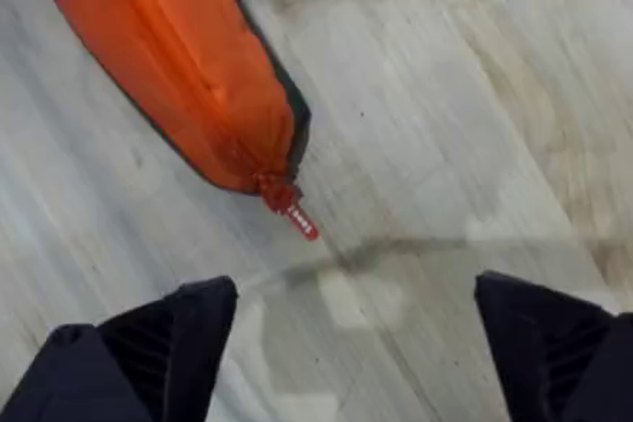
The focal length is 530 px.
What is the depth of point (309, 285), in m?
0.335
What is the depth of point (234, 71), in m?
0.259
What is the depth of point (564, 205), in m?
0.322
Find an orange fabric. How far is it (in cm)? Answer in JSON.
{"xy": [178, 49], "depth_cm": 23.9}
